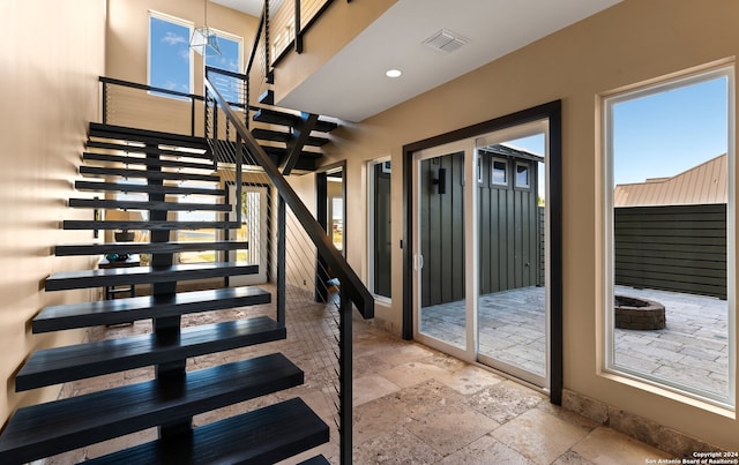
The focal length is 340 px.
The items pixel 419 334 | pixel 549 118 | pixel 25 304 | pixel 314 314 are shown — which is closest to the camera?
pixel 25 304

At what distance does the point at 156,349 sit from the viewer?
1725 mm

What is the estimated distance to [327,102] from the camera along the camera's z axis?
3.99 meters

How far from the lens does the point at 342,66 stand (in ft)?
10.2

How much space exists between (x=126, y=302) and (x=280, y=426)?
120cm

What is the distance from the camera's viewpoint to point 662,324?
7.77ft

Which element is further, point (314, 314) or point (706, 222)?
point (314, 314)

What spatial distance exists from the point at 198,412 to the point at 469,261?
261 cm

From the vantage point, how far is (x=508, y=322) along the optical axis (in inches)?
165

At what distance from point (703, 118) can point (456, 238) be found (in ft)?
9.49

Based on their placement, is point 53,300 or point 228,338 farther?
point 53,300

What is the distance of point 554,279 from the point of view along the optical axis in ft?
8.66

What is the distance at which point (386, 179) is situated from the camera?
16.3 feet

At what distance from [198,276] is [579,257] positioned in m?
2.69

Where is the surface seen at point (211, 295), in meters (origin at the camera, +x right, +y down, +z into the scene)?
(-1.01, 0.41, 2.19)

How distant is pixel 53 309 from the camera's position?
1.93 m

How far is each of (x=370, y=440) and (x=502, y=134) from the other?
270 centimetres

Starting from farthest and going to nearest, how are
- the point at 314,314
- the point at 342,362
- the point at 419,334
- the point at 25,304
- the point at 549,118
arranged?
1. the point at 314,314
2. the point at 419,334
3. the point at 549,118
4. the point at 25,304
5. the point at 342,362

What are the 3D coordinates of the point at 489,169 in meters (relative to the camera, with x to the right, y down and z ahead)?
(1.54, -0.82, 4.40)

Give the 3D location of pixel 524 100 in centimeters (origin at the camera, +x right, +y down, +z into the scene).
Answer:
(129, -110, 285)

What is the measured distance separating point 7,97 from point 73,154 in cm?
187

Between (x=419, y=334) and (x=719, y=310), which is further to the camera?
(x=419, y=334)

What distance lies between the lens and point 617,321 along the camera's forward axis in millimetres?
2453
